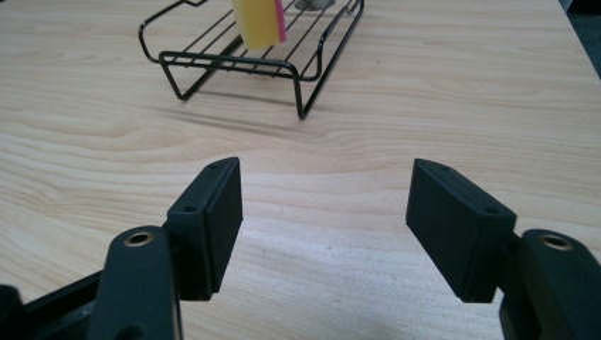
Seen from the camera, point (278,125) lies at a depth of two hundred twenty-three millimetres.
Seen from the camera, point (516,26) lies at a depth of two hundred eighty-two millimetres.
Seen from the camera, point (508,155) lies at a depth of one hundred eighty-two millimetres.
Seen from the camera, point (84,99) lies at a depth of two hundred seventy-eight millimetres.
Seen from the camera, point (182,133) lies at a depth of two hundred twenty-nine millimetres.
